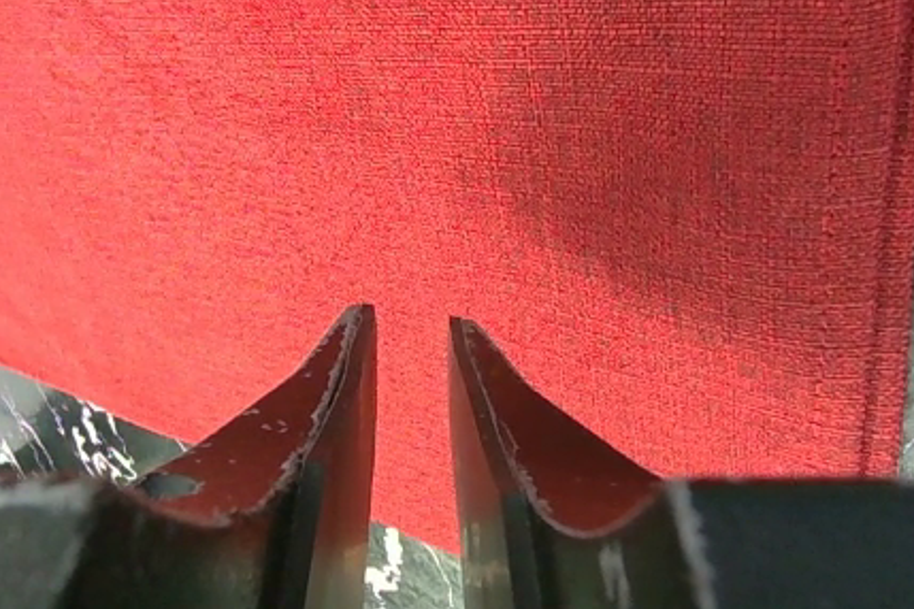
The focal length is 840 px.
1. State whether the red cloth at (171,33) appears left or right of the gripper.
left
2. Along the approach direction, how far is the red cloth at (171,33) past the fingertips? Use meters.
0.09 metres
